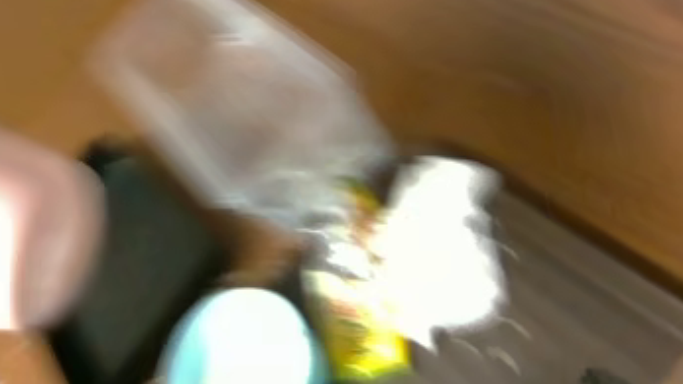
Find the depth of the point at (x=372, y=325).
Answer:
The depth is 450 millimeters.
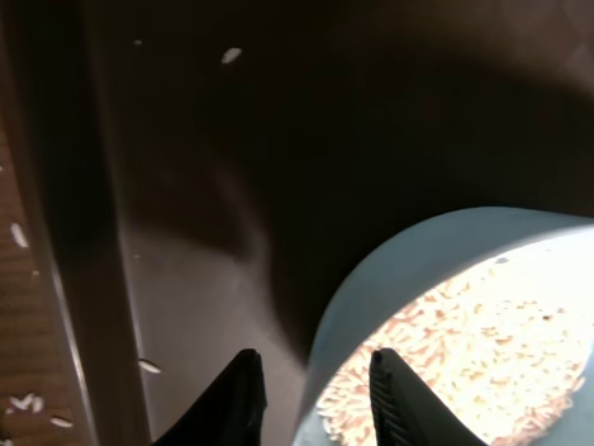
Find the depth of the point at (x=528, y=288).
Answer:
The depth is 111 millimeters.
